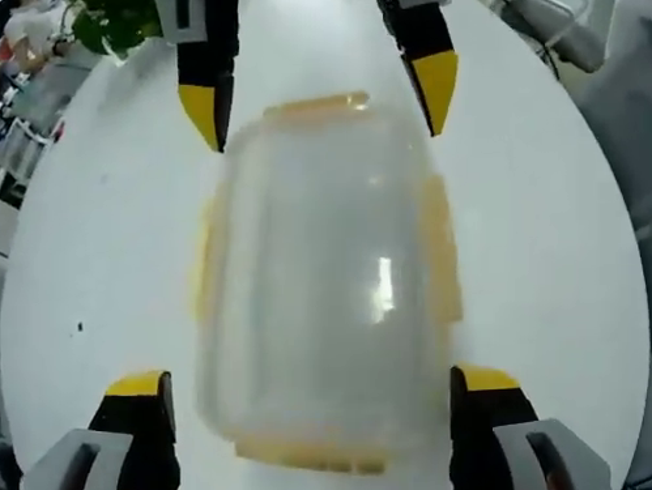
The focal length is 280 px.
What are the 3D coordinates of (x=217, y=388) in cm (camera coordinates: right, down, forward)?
(-7.7, 10.4, 16.9)

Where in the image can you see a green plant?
(115, 15)

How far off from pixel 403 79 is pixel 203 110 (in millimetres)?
199

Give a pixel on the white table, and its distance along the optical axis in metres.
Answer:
(97, 245), 0.247 metres

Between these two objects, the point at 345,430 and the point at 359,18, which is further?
the point at 359,18

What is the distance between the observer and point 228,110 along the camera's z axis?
0.132 metres

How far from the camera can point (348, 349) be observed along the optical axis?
16.4 cm

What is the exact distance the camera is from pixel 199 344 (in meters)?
0.183

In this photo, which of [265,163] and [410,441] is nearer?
[410,441]

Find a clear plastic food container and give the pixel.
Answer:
(324, 284)

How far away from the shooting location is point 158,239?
0.734ft

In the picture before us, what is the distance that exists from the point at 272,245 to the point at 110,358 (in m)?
0.207

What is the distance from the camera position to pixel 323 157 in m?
0.214

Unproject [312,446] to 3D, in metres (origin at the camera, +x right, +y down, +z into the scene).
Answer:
(-0.007, 0.131, 0.146)

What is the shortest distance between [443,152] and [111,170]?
39.9cm

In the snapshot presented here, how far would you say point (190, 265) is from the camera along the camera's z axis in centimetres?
20.7

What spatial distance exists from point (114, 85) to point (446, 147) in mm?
698

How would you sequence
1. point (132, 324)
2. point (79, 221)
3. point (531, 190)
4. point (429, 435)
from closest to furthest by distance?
point (429, 435)
point (531, 190)
point (132, 324)
point (79, 221)

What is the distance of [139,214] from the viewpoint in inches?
9.52

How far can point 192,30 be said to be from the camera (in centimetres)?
8.6
